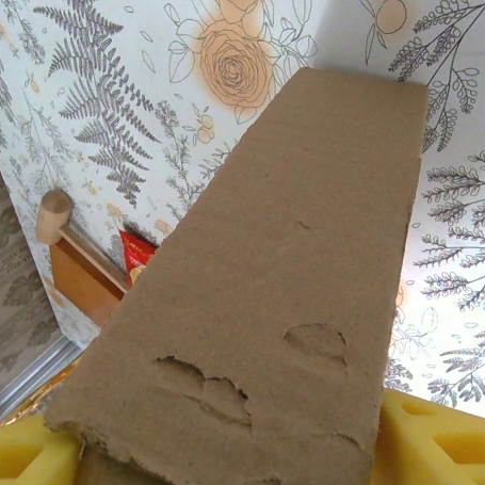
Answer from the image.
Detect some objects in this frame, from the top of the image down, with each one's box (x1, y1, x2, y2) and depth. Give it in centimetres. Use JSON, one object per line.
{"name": "wooden mallet", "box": [35, 189, 130, 293], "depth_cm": 38.1}
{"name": "red object", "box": [119, 230, 156, 285], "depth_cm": 35.1}
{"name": "brown wooden block", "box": [50, 239, 124, 326], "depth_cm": 46.5}
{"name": "gold foil wrapper", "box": [1, 355, 82, 425], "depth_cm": 39.8}

